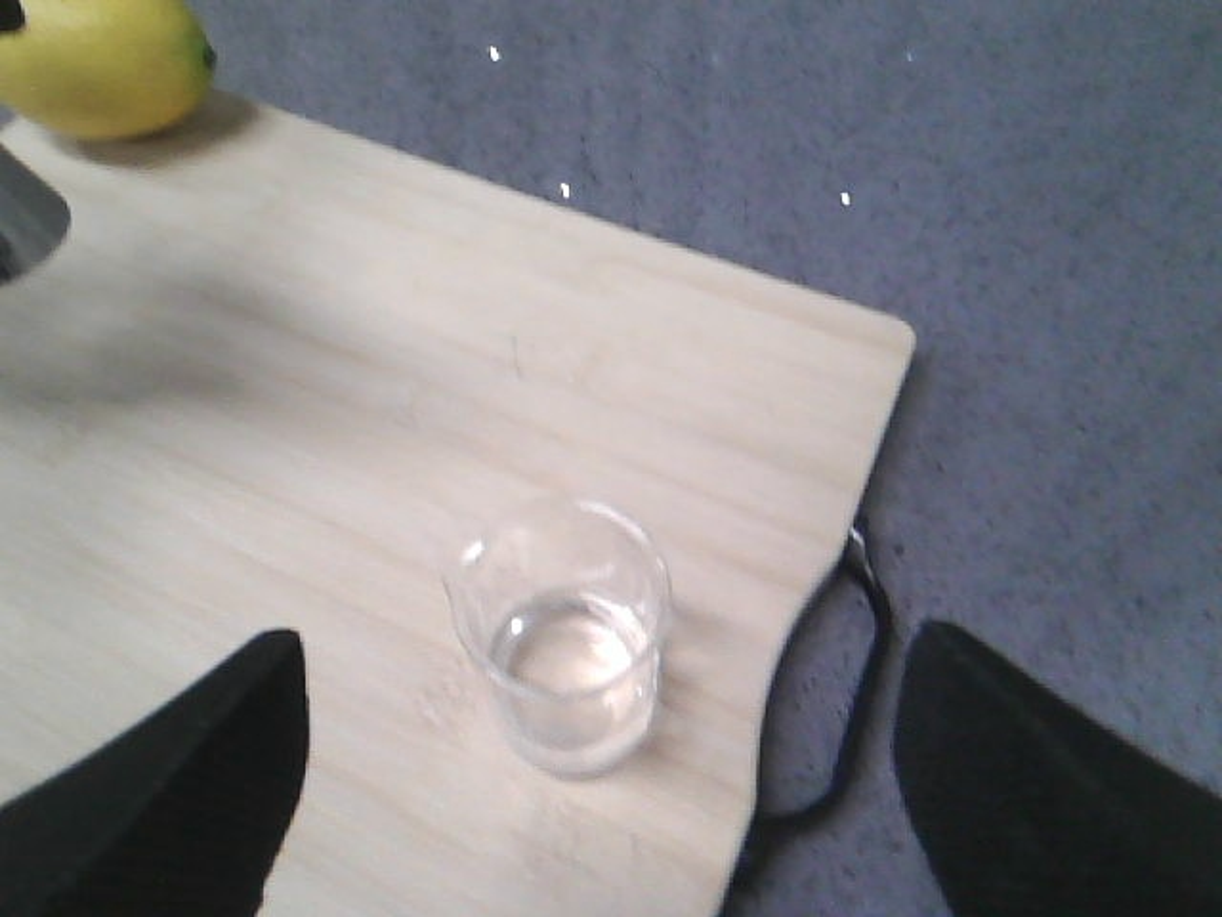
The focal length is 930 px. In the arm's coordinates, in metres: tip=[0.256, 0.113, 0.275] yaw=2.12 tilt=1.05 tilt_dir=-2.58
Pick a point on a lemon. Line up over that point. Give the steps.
Lemon: pixel (90, 67)
Where the gripper would land: below the image
Offset right in the image ≈ -0.189 m
Offset up in the image ≈ 0.279 m
Image right, in the arm's axes = (cos(yaw), sin(yaw)) = (cos(2.12), sin(2.12)) = (-0.522, 0.853)
Image up, in the arm's axes = (-sin(yaw), cos(yaw)) = (-0.853, -0.522)
Move = offset right · image right + offset up · image up = -0.189 · (-0.522, 0.853) + 0.279 · (-0.853, -0.522) = (-0.139, -0.307) m
New position = tip + move = (0.256, 0.113) + (-0.139, -0.307) = (0.117, -0.194) m
Length of the move = √((-0.139)² + (-0.307)²) = 0.337 m
Already lined up (within 0.02 m)? 0.337 ≥ 0.02, so no
